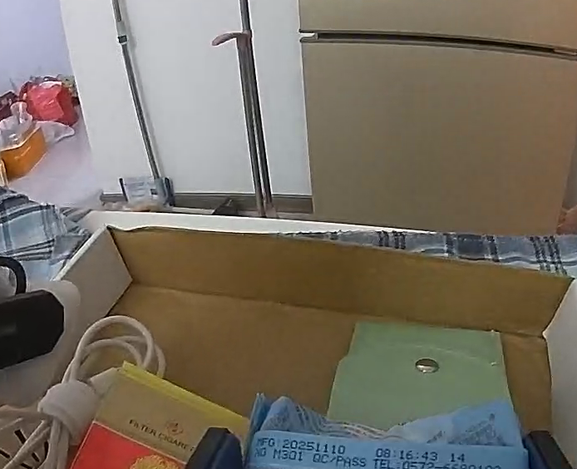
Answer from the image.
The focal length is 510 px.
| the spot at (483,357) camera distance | 20.2 centimetres |
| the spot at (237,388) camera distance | 21.9 centimetres |
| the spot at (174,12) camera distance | 141.2 centimetres |
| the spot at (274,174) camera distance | 164.6 centimetres |
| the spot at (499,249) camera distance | 29.2 centimetres |
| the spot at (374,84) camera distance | 88.7 centimetres |
